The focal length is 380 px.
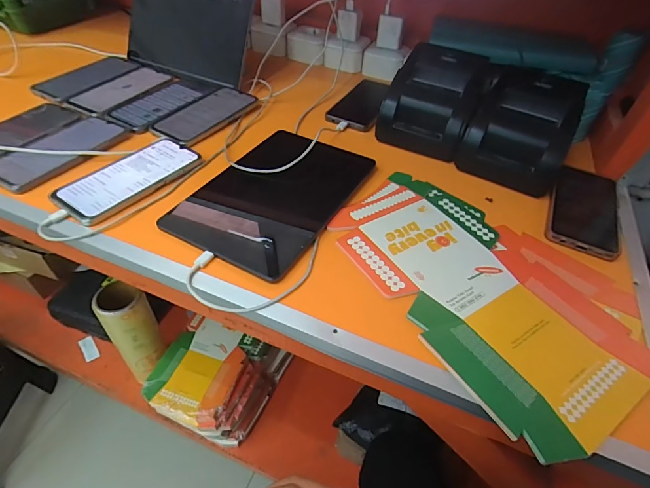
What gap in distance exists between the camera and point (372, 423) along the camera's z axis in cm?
83.6

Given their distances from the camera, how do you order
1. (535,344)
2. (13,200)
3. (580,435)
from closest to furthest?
(580,435), (535,344), (13,200)

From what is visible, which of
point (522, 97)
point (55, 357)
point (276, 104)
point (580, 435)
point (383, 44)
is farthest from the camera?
point (55, 357)

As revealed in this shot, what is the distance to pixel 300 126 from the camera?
609 millimetres

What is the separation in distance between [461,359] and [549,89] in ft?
1.39

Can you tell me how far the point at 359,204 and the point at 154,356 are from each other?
2.313 feet

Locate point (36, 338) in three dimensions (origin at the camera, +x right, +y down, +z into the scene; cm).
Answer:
(-82.0, 26.9, 108.5)

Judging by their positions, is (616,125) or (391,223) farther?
(616,125)

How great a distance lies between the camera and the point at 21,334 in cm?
109.6

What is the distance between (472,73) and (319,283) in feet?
1.32

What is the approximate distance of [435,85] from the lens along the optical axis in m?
0.58

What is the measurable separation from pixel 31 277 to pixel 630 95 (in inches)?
56.75

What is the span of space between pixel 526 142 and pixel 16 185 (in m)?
0.64

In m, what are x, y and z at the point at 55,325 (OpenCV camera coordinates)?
(-0.760, 0.229, 1.075)

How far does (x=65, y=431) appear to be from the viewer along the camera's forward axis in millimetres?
1108

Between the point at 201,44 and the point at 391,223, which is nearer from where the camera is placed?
the point at 391,223

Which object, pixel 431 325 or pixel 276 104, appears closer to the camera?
pixel 431 325

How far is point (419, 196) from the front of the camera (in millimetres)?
492

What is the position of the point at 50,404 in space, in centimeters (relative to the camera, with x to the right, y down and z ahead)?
(-81.1, 47.4, 112.4)

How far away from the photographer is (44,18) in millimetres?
826

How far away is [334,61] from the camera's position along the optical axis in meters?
0.79

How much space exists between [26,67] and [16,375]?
78.5 cm

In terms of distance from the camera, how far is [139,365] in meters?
0.90
